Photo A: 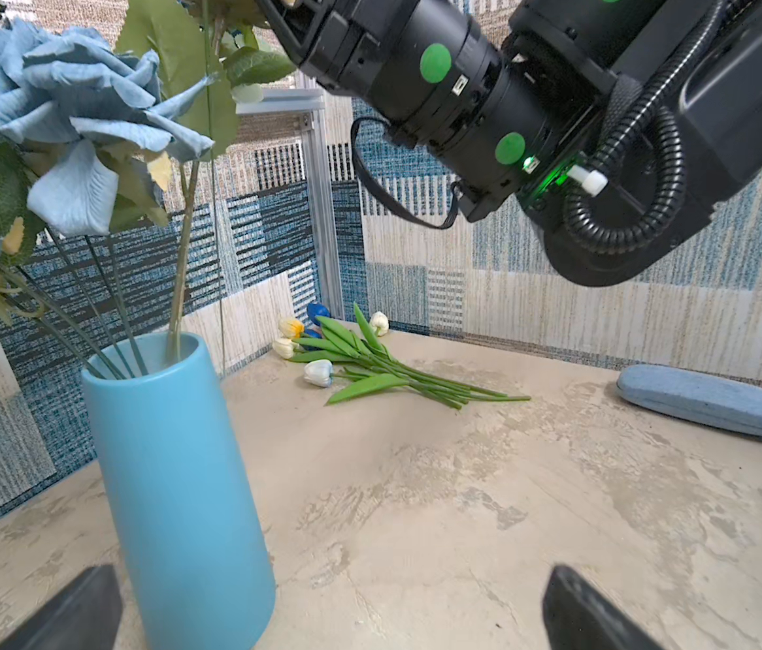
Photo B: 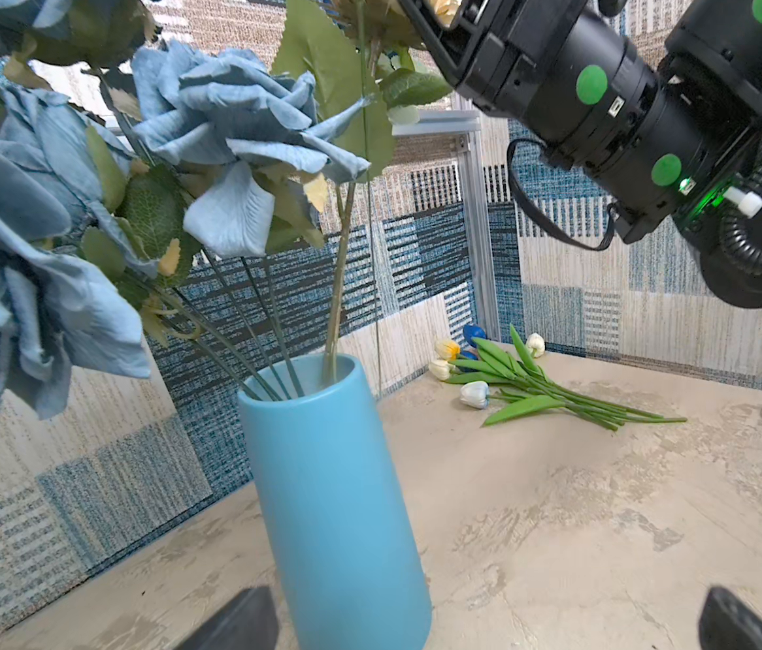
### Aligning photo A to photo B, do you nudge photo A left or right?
right

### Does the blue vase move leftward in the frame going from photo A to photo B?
no

